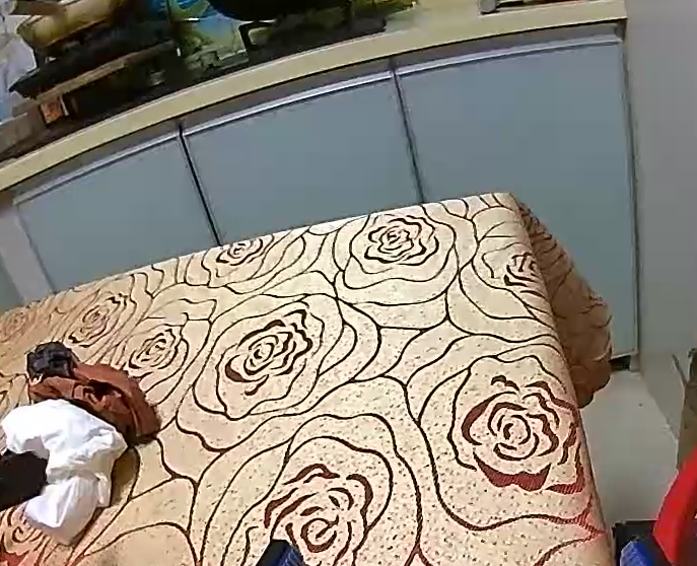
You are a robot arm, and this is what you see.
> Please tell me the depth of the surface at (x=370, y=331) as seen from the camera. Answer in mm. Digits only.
361
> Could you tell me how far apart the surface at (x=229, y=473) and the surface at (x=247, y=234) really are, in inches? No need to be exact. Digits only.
33
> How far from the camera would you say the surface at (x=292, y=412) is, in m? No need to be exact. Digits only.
0.31
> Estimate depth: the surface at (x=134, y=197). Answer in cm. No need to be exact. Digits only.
106
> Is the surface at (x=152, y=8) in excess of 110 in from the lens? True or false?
false
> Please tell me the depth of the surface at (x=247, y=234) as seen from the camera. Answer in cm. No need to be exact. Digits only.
109
